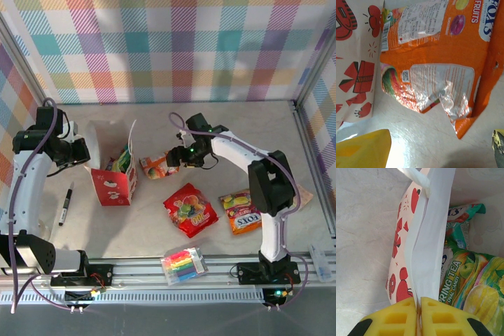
where's the crinkled orange foil candy pouch at pixel (444, 87) from the tool tip, lateral vertical and depth
Answer:
0.2cm to the right, 2.5cm up, 2.5cm forward.
